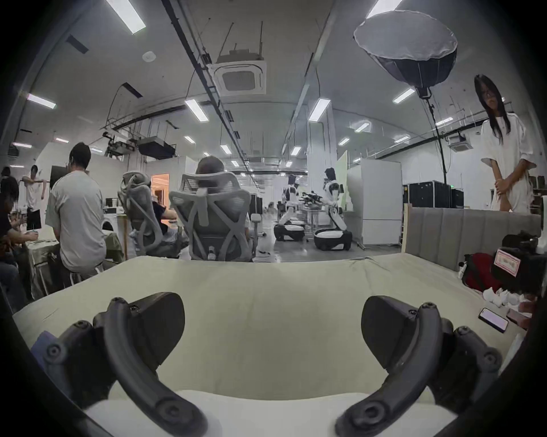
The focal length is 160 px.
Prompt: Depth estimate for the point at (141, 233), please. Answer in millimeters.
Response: ~1112 mm

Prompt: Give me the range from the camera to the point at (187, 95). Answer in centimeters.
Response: ~321.6 cm

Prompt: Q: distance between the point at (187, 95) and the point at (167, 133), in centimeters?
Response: ~314.5 cm

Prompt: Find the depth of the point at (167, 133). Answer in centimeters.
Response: ~544.5 cm

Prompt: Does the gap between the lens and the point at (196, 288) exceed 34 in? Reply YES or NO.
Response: NO

